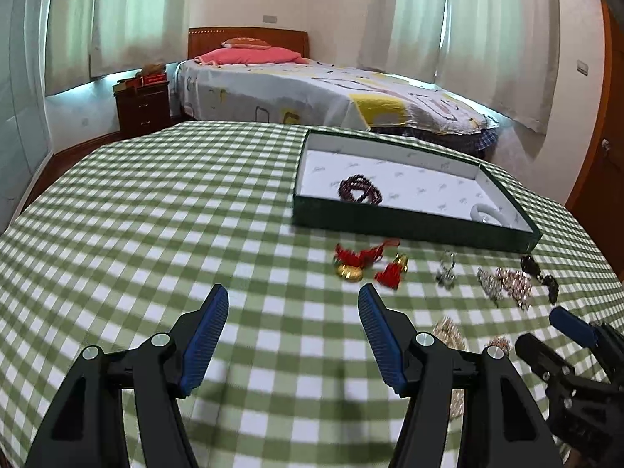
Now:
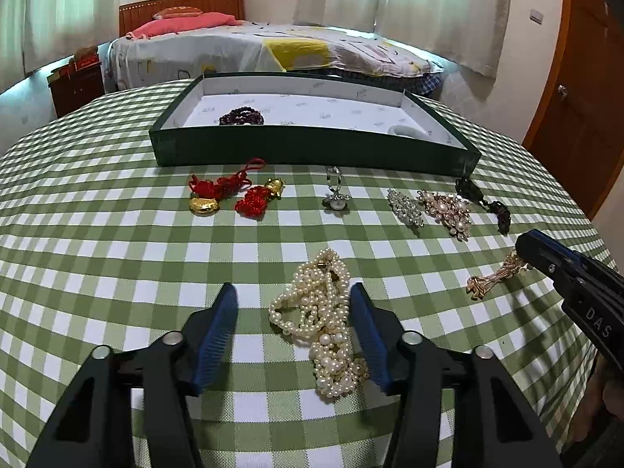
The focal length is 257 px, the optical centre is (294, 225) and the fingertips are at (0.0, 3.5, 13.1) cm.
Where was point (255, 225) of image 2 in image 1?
[392, 294]
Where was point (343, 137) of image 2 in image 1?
[448, 223]
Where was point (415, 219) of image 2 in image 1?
[496, 293]
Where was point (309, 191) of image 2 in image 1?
[425, 267]
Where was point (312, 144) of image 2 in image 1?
[427, 226]
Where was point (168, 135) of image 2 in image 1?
[313, 202]
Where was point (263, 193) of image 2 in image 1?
[398, 269]
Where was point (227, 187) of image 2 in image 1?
[367, 259]
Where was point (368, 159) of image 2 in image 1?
[462, 240]
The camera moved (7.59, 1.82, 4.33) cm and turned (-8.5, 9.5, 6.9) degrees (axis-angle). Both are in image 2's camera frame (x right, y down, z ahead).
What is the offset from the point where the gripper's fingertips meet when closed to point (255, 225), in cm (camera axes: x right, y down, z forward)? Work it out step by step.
In image 1: (392, 294)
Lens distortion: too large to triangulate
Estimated depth ≈ 16.5 cm
Right of the camera = (x − centre x) × depth / focal length = (255 − 294) × 16.5 / 257 = -2.5 cm
Down from the camera = (y − centre y) × depth / focal length = (225 − 225) × 16.5 / 257 = 0.0 cm
Offset = (right, down, depth) − fingertips = (-2.5, 0.0, 16.5) − (0.0, 3.5, 13.1) = (-2.5, -3.5, 3.4) cm
Between the fingers? no
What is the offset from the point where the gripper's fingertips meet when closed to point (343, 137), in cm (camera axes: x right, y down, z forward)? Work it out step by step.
In image 1: (448, 223)
Lens distortion: too large to triangulate
Estimated depth ≈ 20.1 cm
Right of the camera ≈ 4.1 cm
Down from the camera ≈ -7.3 cm
Offset = (right, down, depth) − fingertips = (4.1, -7.3, 20.1) − (0.0, 3.5, 13.1) = (4.1, -10.8, 7.0) cm
Between the fingers? no
